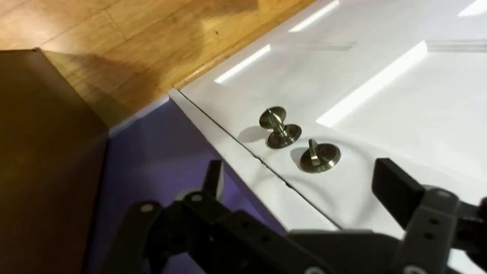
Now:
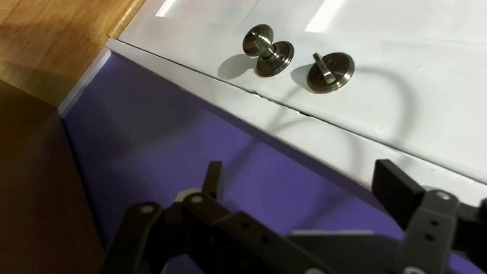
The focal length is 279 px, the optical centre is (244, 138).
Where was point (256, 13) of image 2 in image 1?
[286, 99]
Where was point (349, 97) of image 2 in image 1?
[326, 181]
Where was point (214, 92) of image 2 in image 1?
[228, 149]
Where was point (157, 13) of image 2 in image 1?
[216, 80]
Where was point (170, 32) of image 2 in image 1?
[218, 96]
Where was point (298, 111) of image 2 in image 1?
[284, 181]
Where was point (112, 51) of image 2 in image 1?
[170, 98]
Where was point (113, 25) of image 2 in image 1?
[180, 79]
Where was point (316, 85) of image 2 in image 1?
[305, 164]
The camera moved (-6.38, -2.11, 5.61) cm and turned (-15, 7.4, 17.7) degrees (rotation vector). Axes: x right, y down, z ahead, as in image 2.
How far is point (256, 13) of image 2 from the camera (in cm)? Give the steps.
Same point in image 1: (286, 99)
Lens distortion: small
With the camera's turn undone = (286, 99) rotated by (15, -7.4, -17.7) degrees = (225, 15)
Shift in x = 225 - 256 = -31 px
Pixels from centre = 225 - 244 = -19 px
Depth = (focal length * move right - pixels from centre * move ahead) / shift = (279 * (-6.38) - (-19) * 5.61) / (-31) = (-1780.02 - (-106.59)) / (-31) = -1673.43 / (-31) = 54.0 cm
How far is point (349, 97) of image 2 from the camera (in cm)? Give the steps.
Same point in image 1: (326, 181)
Lens distortion: small
With the camera's turn undone = (326, 181) rotated by (15, -7.4, -17.7) degrees = (286, 87)
Shift in x = 286 - 349 = -63 px
Pixels from centre = 286 - 244 = 42 px
Depth = (focal length * move right - pixels from centre * move ahead) / shift = (279 * (-6.38) - 42 * 5.61) / (-63) = (-1780.02 - 235.62) / (-63) = -2015.64 / (-63) = 32.0 cm
